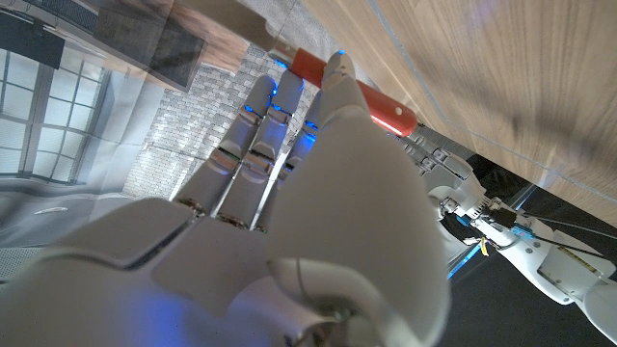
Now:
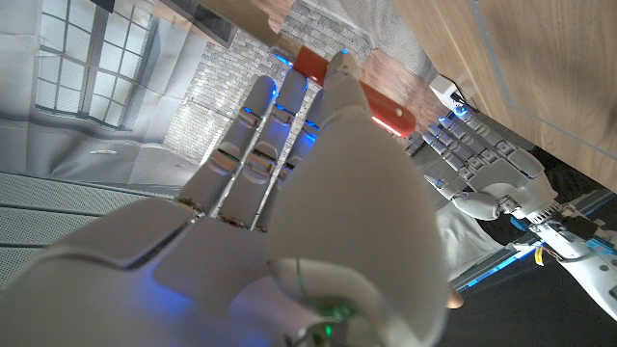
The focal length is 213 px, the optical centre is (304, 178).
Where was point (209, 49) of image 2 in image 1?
[167, 95]
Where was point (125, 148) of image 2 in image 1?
[78, 203]
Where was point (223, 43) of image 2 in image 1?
[181, 88]
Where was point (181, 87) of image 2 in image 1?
[140, 133]
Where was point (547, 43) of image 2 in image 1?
[458, 78]
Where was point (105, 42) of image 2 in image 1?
[51, 98]
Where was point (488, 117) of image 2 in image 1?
[431, 130]
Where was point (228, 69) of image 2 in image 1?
[188, 112]
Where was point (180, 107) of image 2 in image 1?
[140, 153]
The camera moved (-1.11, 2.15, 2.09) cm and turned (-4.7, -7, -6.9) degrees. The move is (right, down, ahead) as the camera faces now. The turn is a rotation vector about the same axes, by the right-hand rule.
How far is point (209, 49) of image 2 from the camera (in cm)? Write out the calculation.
Match in image 1: (167, 95)
Lens distortion: small, but non-square pixels can throw off triangulation
Depth ≈ 50.0 cm
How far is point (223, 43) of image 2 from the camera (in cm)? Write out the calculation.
Match in image 1: (181, 88)
Lens distortion: small, but non-square pixels can throw off triangulation
Depth ≈ 50.2 cm
